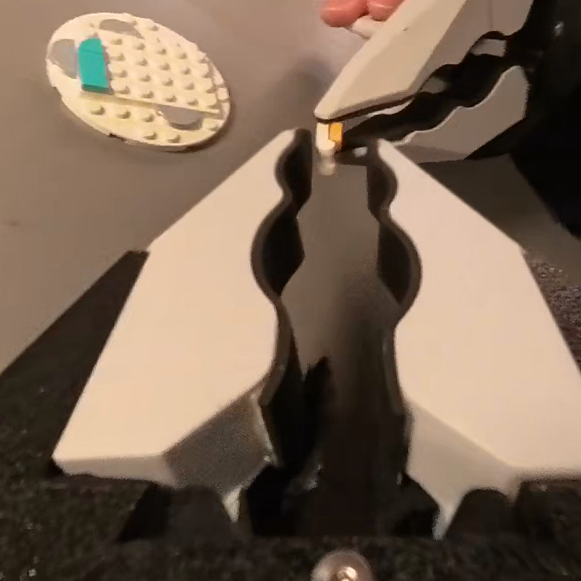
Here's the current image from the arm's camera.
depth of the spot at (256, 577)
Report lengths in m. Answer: 0.056
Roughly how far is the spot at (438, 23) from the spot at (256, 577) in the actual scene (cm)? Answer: 14.6
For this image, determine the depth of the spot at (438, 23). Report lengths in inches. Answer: 5.8
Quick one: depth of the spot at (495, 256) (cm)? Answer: 9.2
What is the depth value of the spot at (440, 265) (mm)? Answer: 91
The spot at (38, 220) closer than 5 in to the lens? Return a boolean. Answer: false
